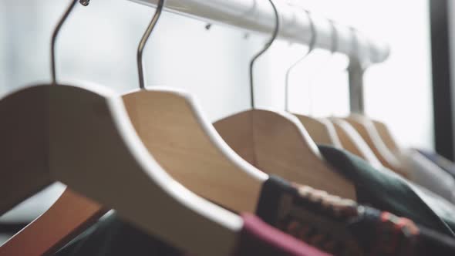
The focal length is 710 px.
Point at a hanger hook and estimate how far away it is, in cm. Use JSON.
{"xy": [306, 54], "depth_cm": 56.7}
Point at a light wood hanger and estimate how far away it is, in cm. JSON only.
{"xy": [281, 144], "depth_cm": 46.7}
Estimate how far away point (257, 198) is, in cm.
38.7
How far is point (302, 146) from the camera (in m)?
0.458
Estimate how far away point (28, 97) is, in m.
0.368
